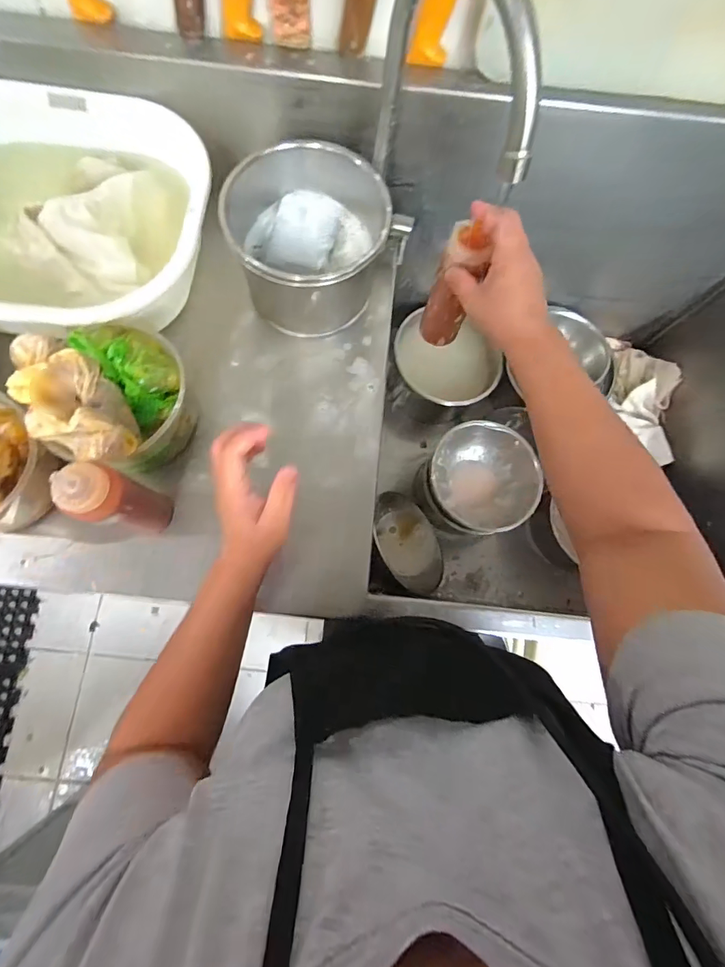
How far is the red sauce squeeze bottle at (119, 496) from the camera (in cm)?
39.2
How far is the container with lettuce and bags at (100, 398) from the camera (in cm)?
43.0
